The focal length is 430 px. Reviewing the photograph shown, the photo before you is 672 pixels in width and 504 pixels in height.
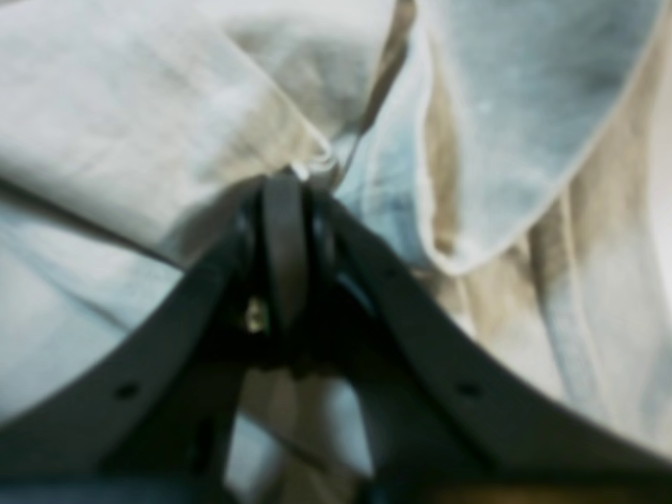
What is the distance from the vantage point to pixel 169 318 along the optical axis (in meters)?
0.072

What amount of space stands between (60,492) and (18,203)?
0.353 feet

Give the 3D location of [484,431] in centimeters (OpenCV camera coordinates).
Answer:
(1.7, 2.1, 5.3)

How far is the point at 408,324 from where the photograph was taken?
0.238 feet

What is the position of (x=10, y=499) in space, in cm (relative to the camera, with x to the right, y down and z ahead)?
(-2.8, 2.2, 3.6)

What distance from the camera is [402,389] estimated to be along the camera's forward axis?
69 mm

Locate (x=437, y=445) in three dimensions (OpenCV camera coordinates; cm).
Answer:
(1.3, 2.6, 5.9)

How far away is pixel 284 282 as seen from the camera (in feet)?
0.309

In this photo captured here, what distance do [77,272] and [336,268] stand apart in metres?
0.073

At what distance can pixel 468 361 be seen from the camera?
6.5 cm

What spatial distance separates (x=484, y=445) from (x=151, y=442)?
40 mm

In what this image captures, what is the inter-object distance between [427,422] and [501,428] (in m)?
0.011

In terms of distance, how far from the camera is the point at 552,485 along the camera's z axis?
4.0 cm

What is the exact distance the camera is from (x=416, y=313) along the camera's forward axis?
0.075 meters

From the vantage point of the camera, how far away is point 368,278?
0.271ft

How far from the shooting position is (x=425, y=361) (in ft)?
0.211

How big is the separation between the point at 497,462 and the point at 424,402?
1.4 centimetres
